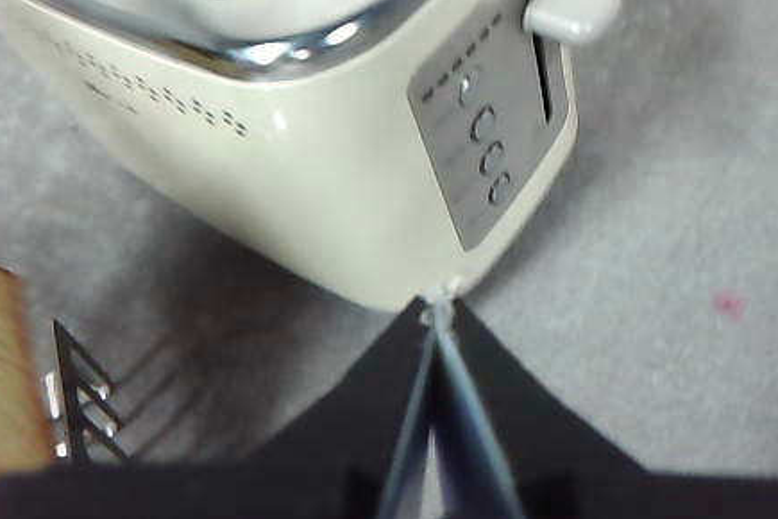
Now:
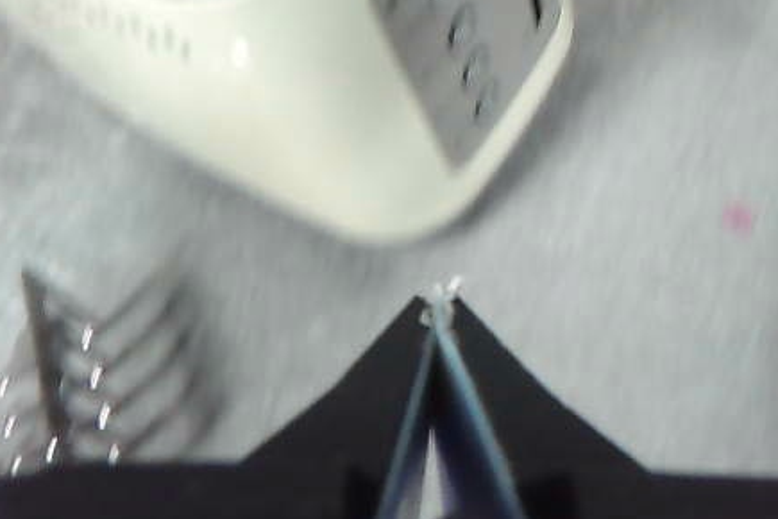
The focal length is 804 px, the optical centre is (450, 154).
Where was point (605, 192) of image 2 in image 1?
[603, 279]
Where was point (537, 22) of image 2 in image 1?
[547, 120]
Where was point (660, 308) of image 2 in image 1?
[653, 392]
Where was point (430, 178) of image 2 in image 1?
[444, 253]
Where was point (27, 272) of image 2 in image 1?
[58, 328]
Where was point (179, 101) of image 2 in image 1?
[220, 173]
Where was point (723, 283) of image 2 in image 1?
[712, 370]
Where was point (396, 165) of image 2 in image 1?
[415, 242]
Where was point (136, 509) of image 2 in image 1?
on the gripper
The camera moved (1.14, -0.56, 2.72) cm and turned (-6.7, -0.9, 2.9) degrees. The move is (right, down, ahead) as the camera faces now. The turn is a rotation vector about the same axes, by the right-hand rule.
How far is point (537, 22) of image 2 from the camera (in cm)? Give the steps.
Match in image 1: (547, 120)
Lens distortion: small
Without the rotation = (547, 120) rotated by (6.7, 0.9, -2.9) degrees = (557, 19)
Parallax in x = 557 - 537 = 20 px
Pixels from centre = 557 - 450 = 107 px
Depth = (focal length * move right - pixels from centre * move ahead) / parallax = (804 * 1.14 - 107 * 2.72) / 20 = (916.56 - 291.04) / 20 = 625.52 / 20 = 31.3 cm
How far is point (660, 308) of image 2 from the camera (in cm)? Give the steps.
Match in image 1: (653, 392)
Lens distortion: small
Without the rotation = (653, 392) rotated by (6.7, 0.9, -2.9) degrees = (670, 283)
Parallax in y = 283 - 308 = -25 px
Pixels from centre = 283 - 154 = 129 px
Depth = (focal length * move down - pixels from centre * move ahead) / parallax = (804 * (-0.56) - 129 * 2.72) / (-25) = (-450.24 - 350.88) / (-25) = -801.12 / (-25) = 32.0 cm
